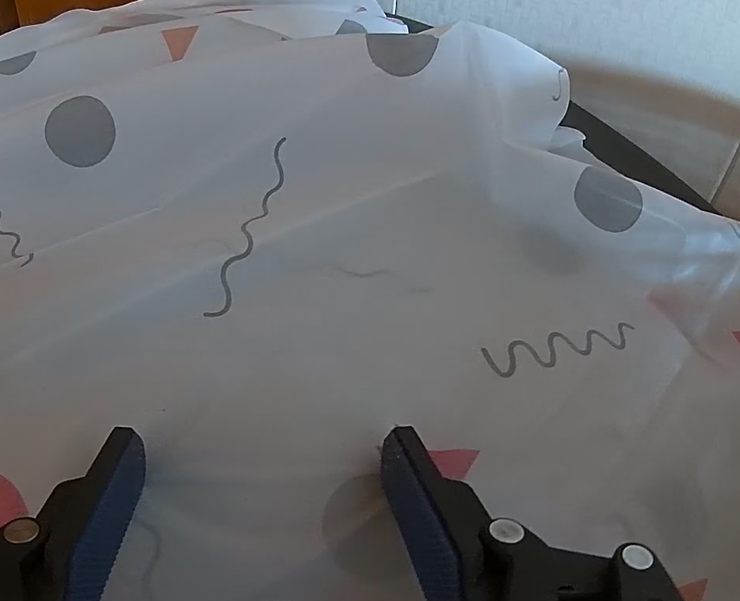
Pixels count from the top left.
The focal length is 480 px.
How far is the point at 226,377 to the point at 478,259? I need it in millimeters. 102 millimetres
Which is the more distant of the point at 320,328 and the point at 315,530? The point at 320,328
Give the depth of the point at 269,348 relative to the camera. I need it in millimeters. 138 millimetres
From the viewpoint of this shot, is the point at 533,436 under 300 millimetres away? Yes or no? Yes
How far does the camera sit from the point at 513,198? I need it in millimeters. 197 millimetres
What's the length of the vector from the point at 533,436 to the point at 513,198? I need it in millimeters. 104 millimetres
